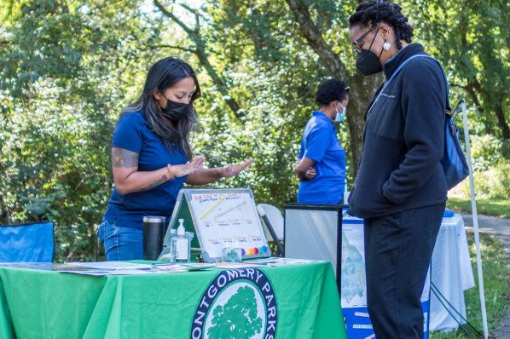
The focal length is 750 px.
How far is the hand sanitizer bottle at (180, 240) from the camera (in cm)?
409.8
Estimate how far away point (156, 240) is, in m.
4.391
